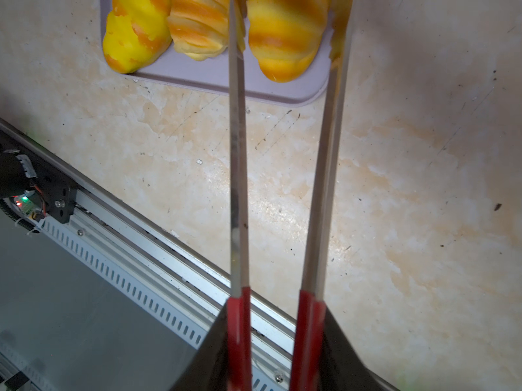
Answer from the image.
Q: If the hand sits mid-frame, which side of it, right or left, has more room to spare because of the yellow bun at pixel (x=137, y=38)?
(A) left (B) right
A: (B) right
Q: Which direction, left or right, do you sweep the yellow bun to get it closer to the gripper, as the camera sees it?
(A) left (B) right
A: (B) right
